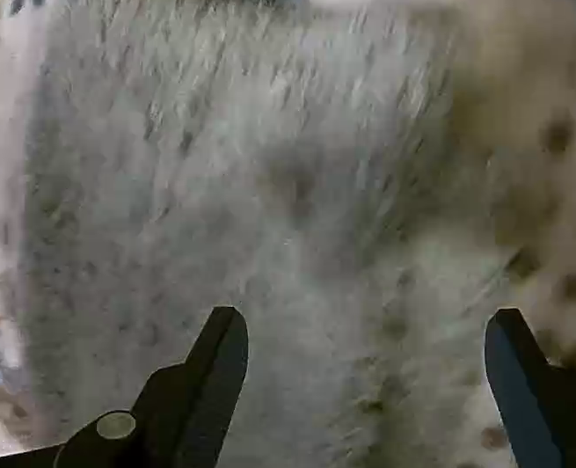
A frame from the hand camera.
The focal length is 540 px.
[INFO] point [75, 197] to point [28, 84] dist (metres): 0.107
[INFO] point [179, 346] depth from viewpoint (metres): 0.275
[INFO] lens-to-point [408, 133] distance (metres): 0.202
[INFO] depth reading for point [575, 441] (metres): 0.071
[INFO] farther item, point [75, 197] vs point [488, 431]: point [75, 197]
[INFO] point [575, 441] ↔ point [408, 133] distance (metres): 0.150
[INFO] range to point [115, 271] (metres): 0.301
